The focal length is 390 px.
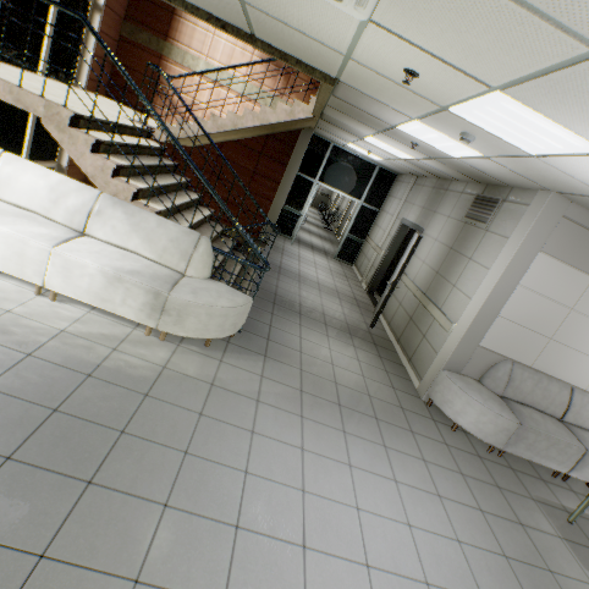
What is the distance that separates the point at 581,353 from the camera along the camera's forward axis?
217 inches

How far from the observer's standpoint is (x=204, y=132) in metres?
7.05

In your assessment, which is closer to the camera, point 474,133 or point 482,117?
point 482,117

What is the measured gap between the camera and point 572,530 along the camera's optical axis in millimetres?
4200

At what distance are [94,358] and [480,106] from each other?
396 cm

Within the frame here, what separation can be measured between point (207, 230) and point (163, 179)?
102cm

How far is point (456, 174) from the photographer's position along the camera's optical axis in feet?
23.0

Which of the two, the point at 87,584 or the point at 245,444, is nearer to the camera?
the point at 87,584

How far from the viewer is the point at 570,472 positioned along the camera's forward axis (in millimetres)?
5113

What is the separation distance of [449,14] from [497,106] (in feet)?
3.86

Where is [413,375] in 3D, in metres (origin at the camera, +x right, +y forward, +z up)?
(1.96, 6.29, -1.34)

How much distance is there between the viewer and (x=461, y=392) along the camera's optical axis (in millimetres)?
5145

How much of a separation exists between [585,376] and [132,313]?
6.31 meters

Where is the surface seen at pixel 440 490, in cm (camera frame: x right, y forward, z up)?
(150, 391, -202)

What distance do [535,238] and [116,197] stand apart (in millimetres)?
5316

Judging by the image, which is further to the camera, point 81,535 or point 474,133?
point 474,133

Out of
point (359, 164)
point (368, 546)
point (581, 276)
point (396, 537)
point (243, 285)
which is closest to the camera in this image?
point (368, 546)

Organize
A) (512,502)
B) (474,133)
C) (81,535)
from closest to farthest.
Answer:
(81,535) → (474,133) → (512,502)

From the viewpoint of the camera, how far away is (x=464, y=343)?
545cm

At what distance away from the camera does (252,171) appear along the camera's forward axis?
1053cm

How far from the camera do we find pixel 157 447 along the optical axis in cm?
299

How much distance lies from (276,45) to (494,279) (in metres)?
3.91

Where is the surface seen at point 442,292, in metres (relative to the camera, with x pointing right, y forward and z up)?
(2.51, 6.51, 0.02)
